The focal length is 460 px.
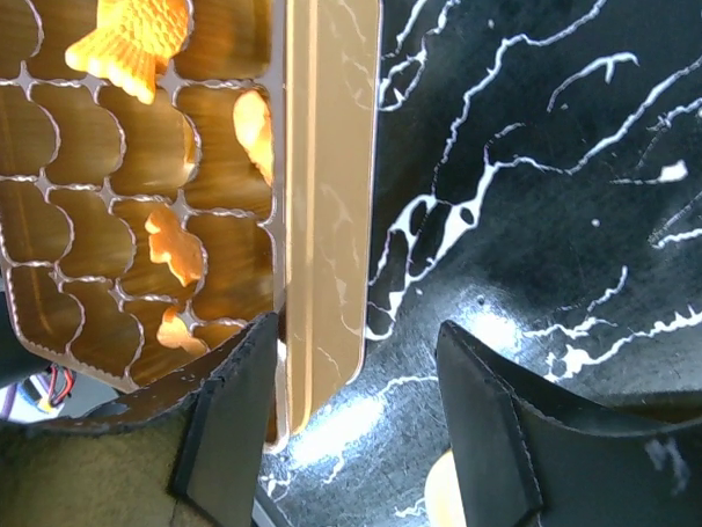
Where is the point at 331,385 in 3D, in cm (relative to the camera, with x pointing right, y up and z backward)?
(-0.8, -4.9, -18.4)

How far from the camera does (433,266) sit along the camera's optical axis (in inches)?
7.15

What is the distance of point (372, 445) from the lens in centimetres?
22.0

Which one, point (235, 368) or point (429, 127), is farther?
point (429, 127)

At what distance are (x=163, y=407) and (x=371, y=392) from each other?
0.474ft

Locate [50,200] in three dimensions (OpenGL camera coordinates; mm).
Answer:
(-134, 28, -203)

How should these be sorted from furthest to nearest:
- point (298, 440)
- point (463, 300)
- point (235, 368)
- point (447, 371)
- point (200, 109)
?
1. point (298, 440)
2. point (463, 300)
3. point (200, 109)
4. point (447, 371)
5. point (235, 368)

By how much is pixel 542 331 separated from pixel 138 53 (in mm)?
174

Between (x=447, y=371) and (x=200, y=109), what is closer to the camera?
(x=447, y=371)

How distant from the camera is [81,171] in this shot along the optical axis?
0.204 metres

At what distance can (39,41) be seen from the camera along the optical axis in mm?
187

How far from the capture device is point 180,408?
0.077 metres

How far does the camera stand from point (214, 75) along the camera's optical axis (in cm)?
15.4

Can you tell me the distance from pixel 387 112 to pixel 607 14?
0.077 m

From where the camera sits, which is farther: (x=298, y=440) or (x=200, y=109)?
(x=298, y=440)

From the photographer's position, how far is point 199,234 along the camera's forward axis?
168 millimetres

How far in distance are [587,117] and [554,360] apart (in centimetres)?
8.7

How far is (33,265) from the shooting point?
230mm

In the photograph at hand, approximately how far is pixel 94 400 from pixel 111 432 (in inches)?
12.49

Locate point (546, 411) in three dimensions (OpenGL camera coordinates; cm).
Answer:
(3.2, -2.4, -7.3)

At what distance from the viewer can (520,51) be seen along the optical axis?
0.149 m

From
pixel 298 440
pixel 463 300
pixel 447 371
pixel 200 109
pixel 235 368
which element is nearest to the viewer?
pixel 235 368

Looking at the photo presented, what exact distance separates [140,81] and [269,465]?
0.208 m
